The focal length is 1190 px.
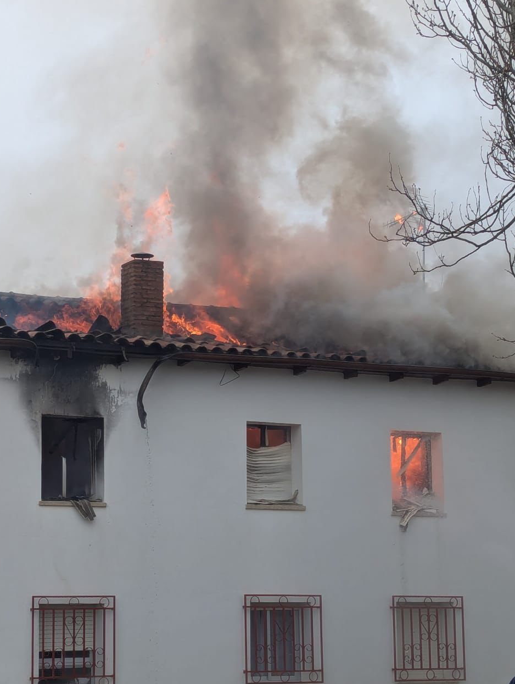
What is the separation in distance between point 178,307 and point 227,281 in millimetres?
963

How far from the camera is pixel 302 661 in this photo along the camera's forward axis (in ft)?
55.7

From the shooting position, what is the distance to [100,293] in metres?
19.7

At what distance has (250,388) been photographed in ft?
57.2

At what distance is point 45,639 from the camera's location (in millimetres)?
15424

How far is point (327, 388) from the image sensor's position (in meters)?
18.0

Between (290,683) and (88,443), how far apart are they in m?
4.49

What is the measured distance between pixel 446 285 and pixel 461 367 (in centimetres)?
155

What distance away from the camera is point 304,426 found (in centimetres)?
1771

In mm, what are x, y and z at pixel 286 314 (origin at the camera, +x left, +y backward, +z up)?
(-467, -19461, 444)

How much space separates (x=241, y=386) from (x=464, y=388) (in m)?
3.90

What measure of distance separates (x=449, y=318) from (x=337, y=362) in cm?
257

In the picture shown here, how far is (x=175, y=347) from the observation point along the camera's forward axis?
1635 centimetres

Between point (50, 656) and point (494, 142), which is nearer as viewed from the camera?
point (494, 142)

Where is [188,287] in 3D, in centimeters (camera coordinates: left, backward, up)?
(118, -2039, 93)

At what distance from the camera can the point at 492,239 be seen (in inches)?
377

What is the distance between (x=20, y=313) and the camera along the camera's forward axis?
1966cm

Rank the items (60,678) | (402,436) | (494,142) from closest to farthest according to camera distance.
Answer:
1. (494,142)
2. (60,678)
3. (402,436)

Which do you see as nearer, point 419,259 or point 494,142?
point 494,142

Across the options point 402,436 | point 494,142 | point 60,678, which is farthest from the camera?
point 402,436

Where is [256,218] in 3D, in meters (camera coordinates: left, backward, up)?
(0.02, -20.49, 2.10)

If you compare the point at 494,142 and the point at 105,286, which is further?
the point at 105,286

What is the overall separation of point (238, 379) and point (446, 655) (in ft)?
17.4
